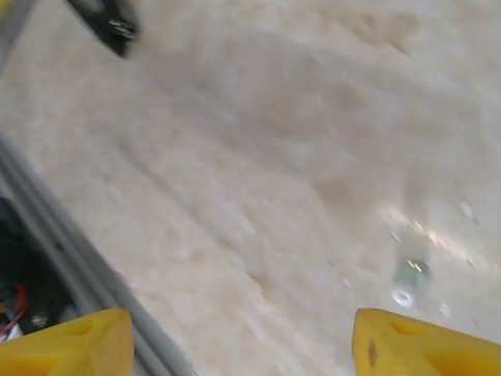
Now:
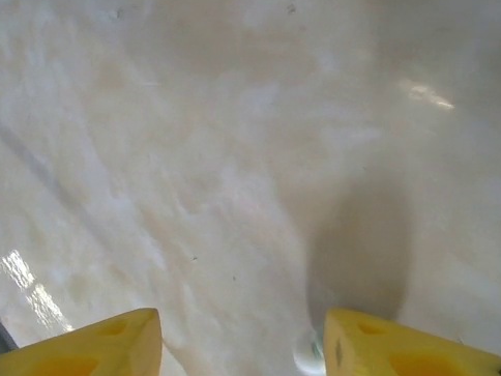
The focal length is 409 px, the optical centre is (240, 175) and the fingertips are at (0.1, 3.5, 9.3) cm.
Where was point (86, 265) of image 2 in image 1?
[204, 242]
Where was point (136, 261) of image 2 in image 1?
[237, 233]
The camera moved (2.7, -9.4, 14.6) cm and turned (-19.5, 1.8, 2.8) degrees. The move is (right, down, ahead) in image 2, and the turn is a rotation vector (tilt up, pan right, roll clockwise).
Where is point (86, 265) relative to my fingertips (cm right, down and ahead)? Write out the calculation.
Match in image 1: (204, 242)
Lens distortion: small
Corrected for the turn = (204, 242) rotated by (19.5, -1.8, -2.8) degrees = (191, 103)
Shift in y = 103 - 265 = -162 px
Pixels from centre = 103 - 175 = -72 px
Depth = (focal length * move down - pixels from centre * move ahead) / shift = (409 * (-9.4) - (-72) * 14.6) / (-162) = (-3844.6 - (-1051.2)) / (-162) = -2793.4 / (-162) = 17.2 cm
Right of the camera = (x - centre x) * depth / focal length = (86 - 240) * 17.2 / 409 = -6.5 cm
Down from the camera = (y - centre y) * depth / focal length = (265 - 175) * 17.2 / 409 = 3.8 cm
Offset = (right, down, depth) - fingertips = (-6.5, 3.8, 17.2) - (0.1, 3.5, 9.3) = (-6.6, 0.3, 7.9) cm
Would closing now pinch that exact spot? no
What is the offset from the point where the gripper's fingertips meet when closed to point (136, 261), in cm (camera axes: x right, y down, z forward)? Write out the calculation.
Match in image 1: (237, 233)
Lens distortion: small
Corrected for the turn = (237, 233) rotated by (19.5, -1.8, -2.8) degrees = (223, 93)
Shift in y = 93 - 261 = -168 px
Pixels from centre = 93 - 175 = -82 px
Depth = (focal length * move down - pixels from centre * move ahead) / shift = (409 * (-9.4) - (-82) * 14.6) / (-168) = (-3844.6 - (-1197.2)) / (-168) = -2647.4 / (-168) = 15.8 cm
Right of the camera = (x - centre x) * depth / focal length = (136 - 240) * 15.8 / 409 = -4.0 cm
Down from the camera = (y - centre y) * depth / focal length = (261 - 175) * 15.8 / 409 = 3.3 cm
Offset = (right, down, depth) - fingertips = (-4.0, 3.3, 15.8) - (0.1, 3.5, 9.3) = (-4.1, -0.2, 6.5) cm
Would closing now pinch that exact spot? no
